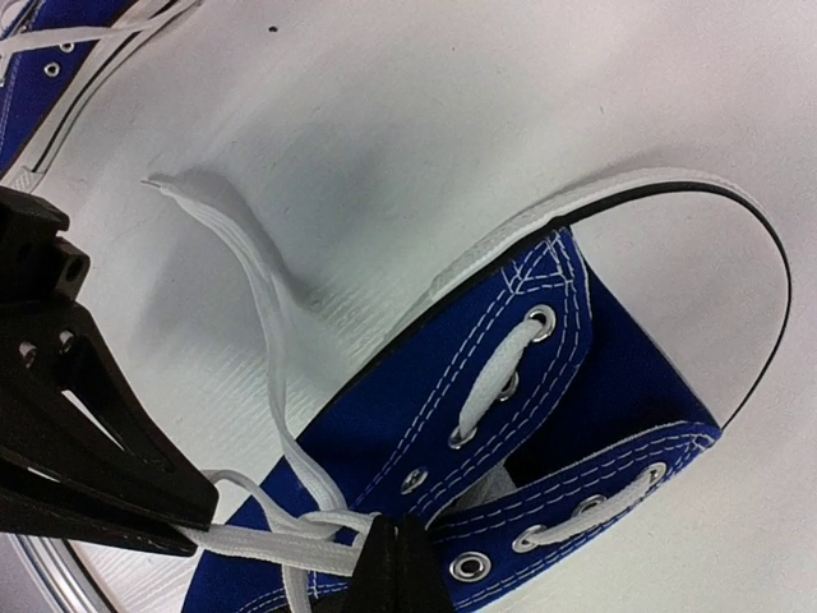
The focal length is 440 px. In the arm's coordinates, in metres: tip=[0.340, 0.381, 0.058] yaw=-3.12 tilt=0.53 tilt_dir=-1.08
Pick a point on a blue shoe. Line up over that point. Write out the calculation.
Blue shoe: pixel (60, 45)
Going straight down, the gripper lands at: (409, 527)
Error right in the image ~ -0.181 m
Error up in the image ~ 0.187 m
Image right, in the arm's axes = (cos(yaw), sin(yaw)) = (cos(-3.12), sin(-3.12)) = (-1.000, -0.022)
Image up, in the arm's axes = (-sin(yaw), cos(yaw)) = (0.022, -1.000)
Move = error right * image right + error up * image up = -0.181 * (-1.000, -0.022) + 0.187 * (0.022, -1.000) = (0.185, -0.183) m
New position = tip + move = (0.340, 0.381) + (0.185, -0.183) = (0.525, 0.198) m
Distance to move = sqrt(0.185**2 + (-0.183)**2) = 0.260 m
Lined up before moving (within 0.02 m)? 0.260 >= 0.02, so no
